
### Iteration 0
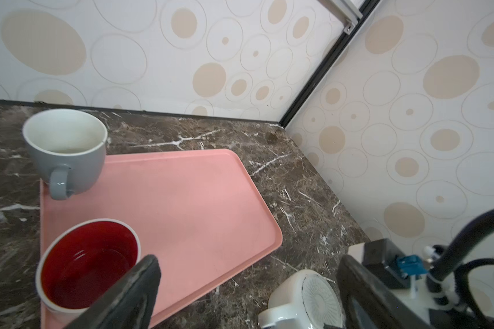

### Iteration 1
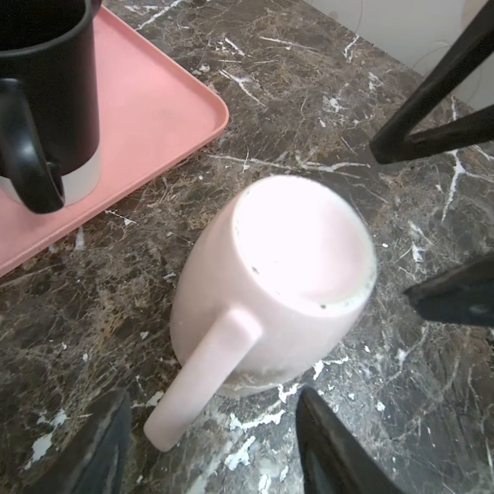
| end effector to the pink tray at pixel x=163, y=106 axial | 23.4 cm |
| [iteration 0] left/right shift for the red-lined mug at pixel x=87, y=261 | left 20.4 cm |
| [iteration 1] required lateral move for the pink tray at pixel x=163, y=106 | left |
